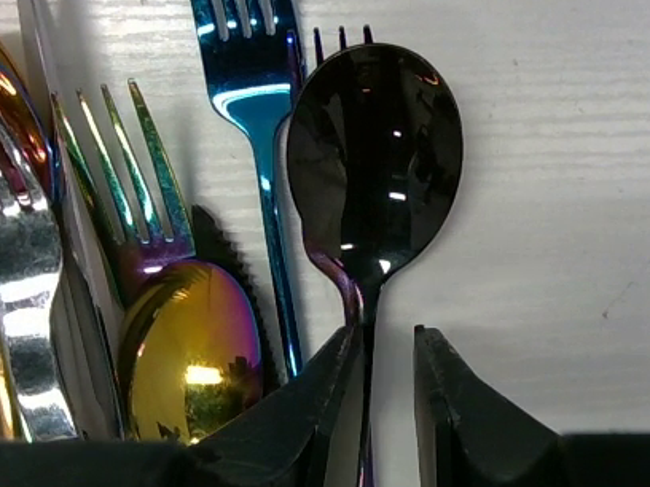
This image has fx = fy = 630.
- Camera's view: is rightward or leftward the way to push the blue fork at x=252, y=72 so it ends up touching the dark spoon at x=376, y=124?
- Rightward
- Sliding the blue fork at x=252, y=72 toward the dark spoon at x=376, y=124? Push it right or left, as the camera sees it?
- Right
